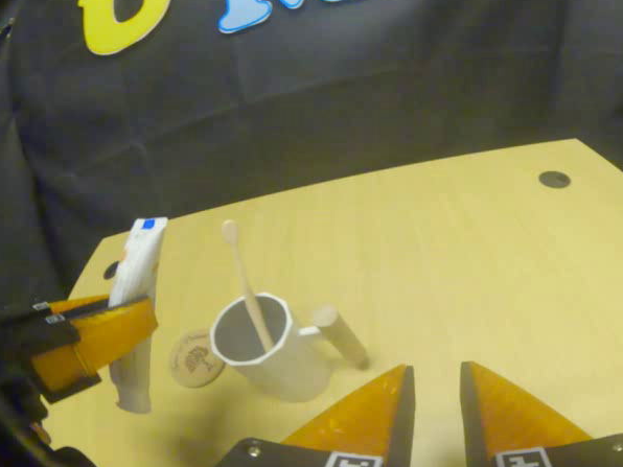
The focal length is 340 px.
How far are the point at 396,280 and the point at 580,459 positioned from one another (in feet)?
1.11

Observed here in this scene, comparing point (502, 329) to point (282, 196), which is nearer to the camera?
point (502, 329)

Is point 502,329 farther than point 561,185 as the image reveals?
No

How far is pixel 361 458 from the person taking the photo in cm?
7.3

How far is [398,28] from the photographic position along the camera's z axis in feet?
1.55

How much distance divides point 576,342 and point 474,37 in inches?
22.91

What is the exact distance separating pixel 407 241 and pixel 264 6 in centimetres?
53.4

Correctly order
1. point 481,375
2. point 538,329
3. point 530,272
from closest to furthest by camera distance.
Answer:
point 481,375, point 538,329, point 530,272

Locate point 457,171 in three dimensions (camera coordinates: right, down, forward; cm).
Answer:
(24.8, -12.4, 53.1)

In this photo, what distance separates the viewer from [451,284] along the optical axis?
34.8cm

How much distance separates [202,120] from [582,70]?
31.05 inches

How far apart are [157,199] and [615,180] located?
96.9 centimetres

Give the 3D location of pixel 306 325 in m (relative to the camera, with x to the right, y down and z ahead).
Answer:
(-0.010, 0.118, 0.374)

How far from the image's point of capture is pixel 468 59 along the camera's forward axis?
485 mm

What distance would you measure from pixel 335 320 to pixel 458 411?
0.14 m

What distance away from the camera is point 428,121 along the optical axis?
1.891 feet

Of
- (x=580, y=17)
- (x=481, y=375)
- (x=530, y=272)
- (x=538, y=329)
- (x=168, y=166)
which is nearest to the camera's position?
(x=481, y=375)

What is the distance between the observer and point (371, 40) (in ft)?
1.62

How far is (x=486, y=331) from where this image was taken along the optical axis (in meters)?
0.28

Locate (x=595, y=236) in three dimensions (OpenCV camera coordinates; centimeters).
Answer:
(35.4, 0.7, 31.2)

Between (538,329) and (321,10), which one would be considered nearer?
(538,329)

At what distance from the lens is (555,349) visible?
0.767 feet

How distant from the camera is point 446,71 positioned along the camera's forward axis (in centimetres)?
50.8
